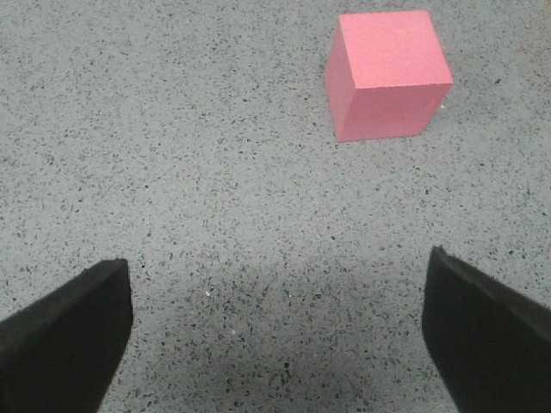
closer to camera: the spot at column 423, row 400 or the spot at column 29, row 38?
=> spot at column 423, row 400
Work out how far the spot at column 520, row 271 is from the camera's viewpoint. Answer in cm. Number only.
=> 26.0
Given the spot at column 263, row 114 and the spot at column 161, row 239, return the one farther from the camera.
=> spot at column 263, row 114
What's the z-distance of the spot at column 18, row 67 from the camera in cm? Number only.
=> 30.8
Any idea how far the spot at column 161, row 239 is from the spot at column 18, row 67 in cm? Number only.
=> 17.4
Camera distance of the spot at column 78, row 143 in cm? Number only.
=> 28.4
